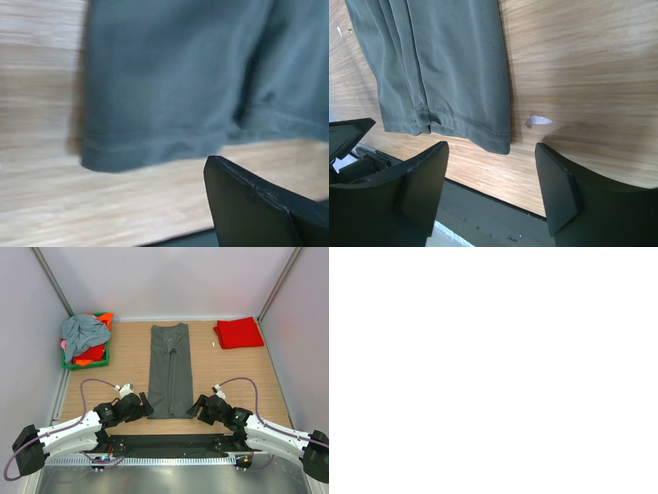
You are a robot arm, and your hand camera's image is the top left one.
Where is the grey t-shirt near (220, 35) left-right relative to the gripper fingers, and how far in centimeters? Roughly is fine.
right 6
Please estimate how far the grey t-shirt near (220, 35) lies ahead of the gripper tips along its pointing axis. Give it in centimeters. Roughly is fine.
8
